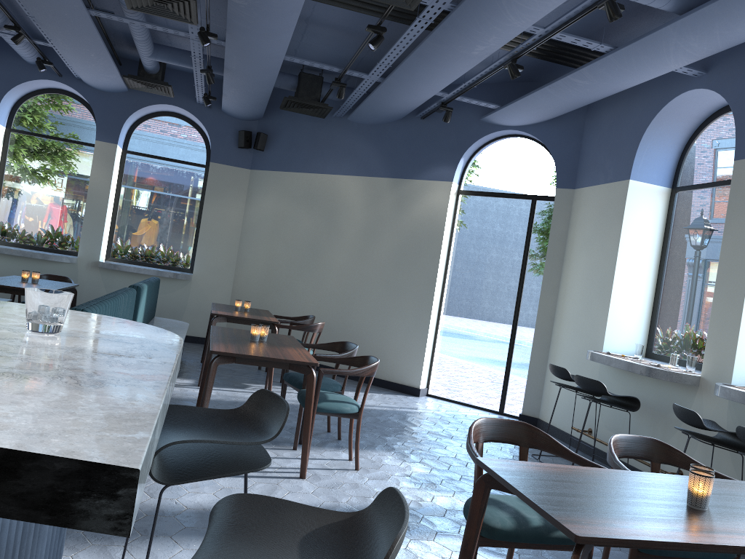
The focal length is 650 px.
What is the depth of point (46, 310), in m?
1.544
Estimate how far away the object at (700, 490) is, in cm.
220.3
